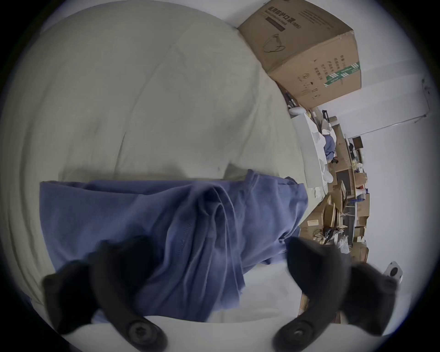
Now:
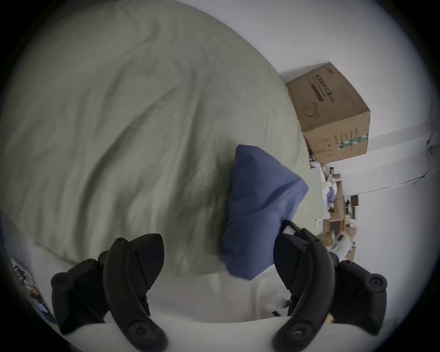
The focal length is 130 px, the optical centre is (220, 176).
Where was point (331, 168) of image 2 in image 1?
[324, 112]
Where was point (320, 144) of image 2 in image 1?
[298, 84]
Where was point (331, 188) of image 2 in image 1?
[327, 136]
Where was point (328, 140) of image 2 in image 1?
[308, 76]
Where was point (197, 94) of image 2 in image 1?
out of view
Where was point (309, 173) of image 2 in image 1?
[288, 126]
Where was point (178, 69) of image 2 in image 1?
out of view
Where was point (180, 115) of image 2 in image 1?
out of view
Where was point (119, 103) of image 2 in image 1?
out of view
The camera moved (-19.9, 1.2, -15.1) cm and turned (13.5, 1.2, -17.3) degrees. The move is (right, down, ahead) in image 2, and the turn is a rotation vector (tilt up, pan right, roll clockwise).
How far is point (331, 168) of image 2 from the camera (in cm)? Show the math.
Same point in image 1: (324, 112)
Lens distortion: too large to triangulate
Depth by eye ≈ 123.0 cm
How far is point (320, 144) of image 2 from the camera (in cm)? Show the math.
Same point in image 1: (298, 84)
Lens distortion: too large to triangulate
Depth by eye ≈ 73.0 cm
